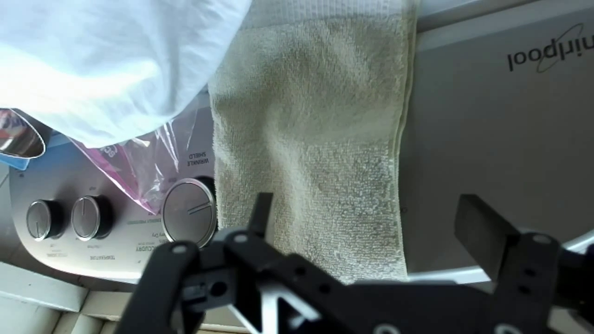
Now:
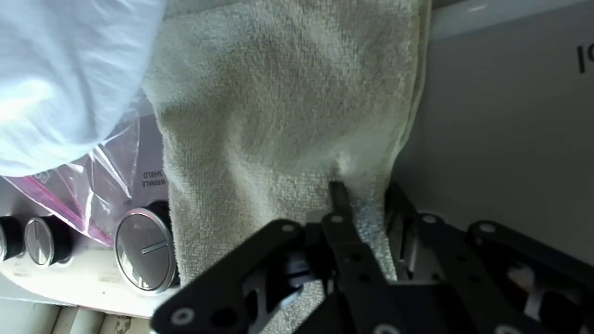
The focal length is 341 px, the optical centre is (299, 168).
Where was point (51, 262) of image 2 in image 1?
[94, 235]
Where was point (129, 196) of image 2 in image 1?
[177, 171]
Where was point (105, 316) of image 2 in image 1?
[104, 322]
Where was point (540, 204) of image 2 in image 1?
[490, 162]
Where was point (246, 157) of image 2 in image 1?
[282, 135]
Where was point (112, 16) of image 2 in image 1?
[209, 23]
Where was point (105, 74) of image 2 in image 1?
[193, 64]
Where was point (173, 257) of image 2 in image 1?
[215, 216]
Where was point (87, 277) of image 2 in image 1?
[123, 250]
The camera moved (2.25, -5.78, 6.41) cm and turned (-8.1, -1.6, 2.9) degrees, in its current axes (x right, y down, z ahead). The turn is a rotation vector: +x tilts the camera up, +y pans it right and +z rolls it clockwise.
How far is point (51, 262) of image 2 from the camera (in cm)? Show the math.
Match in image 1: (94, 235)
Lens distortion: small
With the camera's turn undone = (94, 235) rotated by (8.1, 1.6, -2.9) degrees = (113, 195)
Disparity in y = 195 - 262 = -67 px
Pixels from centre = 195 - 168 = 27 px
Depth = (focal length × move down - pixels from centre × move ahead) / disparity = (341 × (-5.78) - 27 × 6.41) / (-67) = (-1970.98 - 173.07) / (-67) = -2144.05 / (-67) = 32.0 cm
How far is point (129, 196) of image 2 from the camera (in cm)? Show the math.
Match in image 1: (177, 171)
Lens distortion: small
With the camera's turn undone = (177, 171) rotated by (8.1, 1.6, -2.9) degrees = (186, 129)
Disparity in y = 129 - 196 = -67 px
Pixels from centre = 129 - 168 = -39 px
Depth = (focal length × move down - pixels from centre × move ahead) / disparity = (341 × (-5.78) - (-39) × 6.41) / (-67) = (-1970.98 - (-249.99)) / (-67) = -1720.99 / (-67) = 25.7 cm
